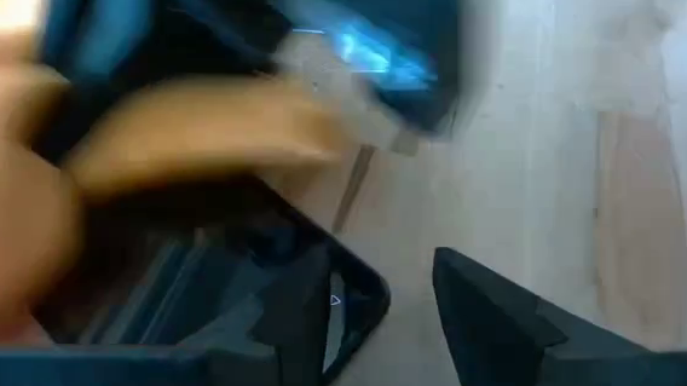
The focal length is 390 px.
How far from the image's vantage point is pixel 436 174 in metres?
0.138

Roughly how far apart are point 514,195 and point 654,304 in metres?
0.050

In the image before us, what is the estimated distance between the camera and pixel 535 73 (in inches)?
6.60

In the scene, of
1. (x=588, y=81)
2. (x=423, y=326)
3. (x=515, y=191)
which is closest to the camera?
(x=423, y=326)

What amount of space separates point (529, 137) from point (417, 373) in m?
0.095

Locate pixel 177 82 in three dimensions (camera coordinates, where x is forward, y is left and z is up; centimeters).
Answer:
(13.9, 5.9, 3.9)

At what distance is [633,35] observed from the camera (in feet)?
0.592

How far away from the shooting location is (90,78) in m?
0.125

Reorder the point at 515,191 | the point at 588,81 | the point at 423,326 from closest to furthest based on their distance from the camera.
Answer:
the point at 423,326, the point at 515,191, the point at 588,81

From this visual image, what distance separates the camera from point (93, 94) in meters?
0.127

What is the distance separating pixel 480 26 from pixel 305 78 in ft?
0.290

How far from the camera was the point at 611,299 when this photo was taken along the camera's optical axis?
0.115 metres

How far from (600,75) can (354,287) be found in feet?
0.464

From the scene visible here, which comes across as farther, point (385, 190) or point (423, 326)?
point (385, 190)

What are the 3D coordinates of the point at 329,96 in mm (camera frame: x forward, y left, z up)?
(158, 6, 39)

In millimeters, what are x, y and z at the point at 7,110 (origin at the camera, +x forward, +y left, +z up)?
(116, 100, 24)

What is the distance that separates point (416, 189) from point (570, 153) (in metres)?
0.061

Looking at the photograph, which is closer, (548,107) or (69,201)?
(69,201)

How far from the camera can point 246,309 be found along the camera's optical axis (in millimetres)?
69

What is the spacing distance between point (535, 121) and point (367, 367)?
0.365 feet

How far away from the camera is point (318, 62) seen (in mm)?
171

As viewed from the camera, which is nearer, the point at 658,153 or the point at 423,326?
the point at 423,326

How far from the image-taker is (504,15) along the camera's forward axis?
0.621 feet
